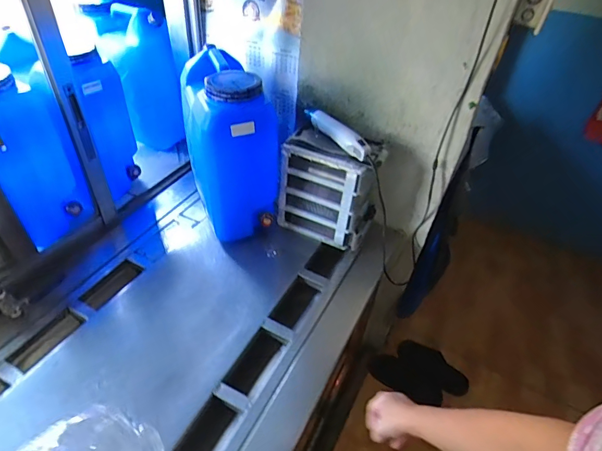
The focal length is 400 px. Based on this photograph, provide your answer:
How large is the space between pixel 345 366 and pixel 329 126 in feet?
3.247

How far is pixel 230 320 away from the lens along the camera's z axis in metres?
0.900

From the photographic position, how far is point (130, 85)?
128.0 cm

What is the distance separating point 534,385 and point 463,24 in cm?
160.5

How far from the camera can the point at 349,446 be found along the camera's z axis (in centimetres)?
134.3

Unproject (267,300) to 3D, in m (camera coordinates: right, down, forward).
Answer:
(-0.082, 0.185, 0.969)

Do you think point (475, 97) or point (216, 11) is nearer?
point (475, 97)

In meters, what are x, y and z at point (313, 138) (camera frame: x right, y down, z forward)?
(0.033, -0.227, 1.034)

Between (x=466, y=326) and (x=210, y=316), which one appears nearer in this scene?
(x=210, y=316)

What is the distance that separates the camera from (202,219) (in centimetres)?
116.3

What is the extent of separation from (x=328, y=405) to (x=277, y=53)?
121.8cm

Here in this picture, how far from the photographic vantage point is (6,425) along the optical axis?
2.337ft

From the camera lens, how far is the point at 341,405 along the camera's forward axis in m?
1.454

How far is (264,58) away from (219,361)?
802 mm

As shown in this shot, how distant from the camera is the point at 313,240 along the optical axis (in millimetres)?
1144

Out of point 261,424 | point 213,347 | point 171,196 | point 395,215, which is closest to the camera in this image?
point 261,424

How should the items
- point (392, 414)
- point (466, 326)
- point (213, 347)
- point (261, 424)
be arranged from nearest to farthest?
point (392, 414)
point (261, 424)
point (213, 347)
point (466, 326)

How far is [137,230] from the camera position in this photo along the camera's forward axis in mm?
1134

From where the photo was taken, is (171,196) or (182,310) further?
(171,196)

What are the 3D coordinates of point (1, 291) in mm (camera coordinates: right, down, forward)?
(-635, 140, 844)

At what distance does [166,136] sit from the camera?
143.1cm

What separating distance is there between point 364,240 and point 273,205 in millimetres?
278

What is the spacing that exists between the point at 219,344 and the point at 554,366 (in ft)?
5.081
